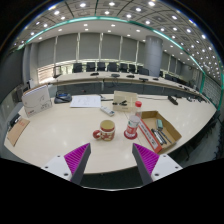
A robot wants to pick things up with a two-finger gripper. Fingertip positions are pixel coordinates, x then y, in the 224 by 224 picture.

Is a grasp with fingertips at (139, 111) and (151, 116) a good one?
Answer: No

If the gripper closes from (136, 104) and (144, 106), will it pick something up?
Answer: No

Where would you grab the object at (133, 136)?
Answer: [[131, 106], [143, 110]]

